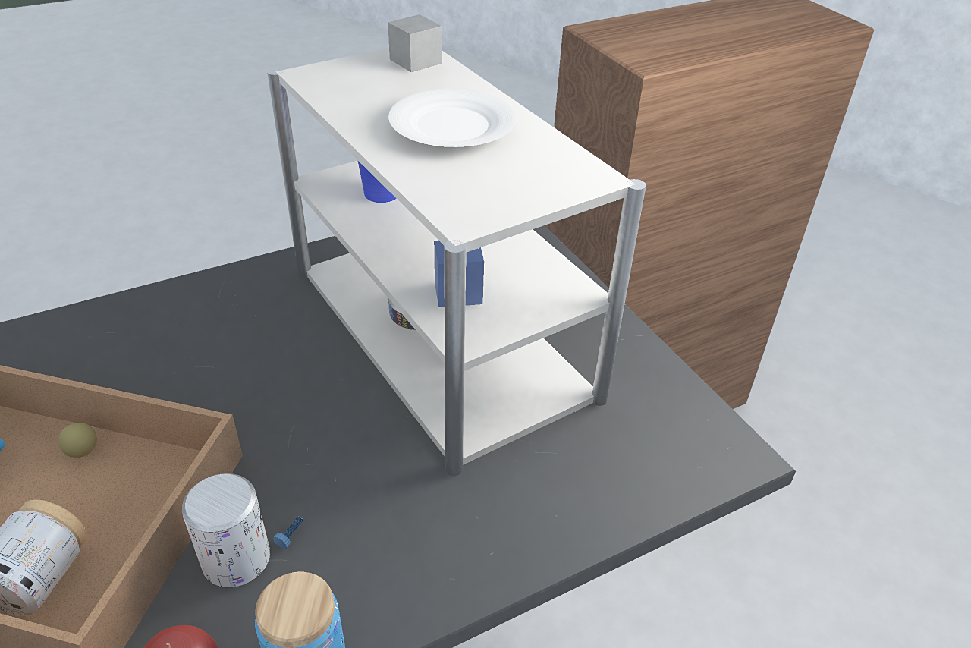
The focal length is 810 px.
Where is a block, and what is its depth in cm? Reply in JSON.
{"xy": [415, 42], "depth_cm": 107.5}
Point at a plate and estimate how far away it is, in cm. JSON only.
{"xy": [452, 117], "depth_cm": 98.9}
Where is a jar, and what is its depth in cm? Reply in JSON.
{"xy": [36, 554], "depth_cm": 82.3}
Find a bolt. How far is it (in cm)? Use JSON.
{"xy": [284, 538], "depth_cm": 90.9}
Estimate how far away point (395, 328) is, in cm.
119.3
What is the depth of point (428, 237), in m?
1.088
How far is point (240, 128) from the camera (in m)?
3.393
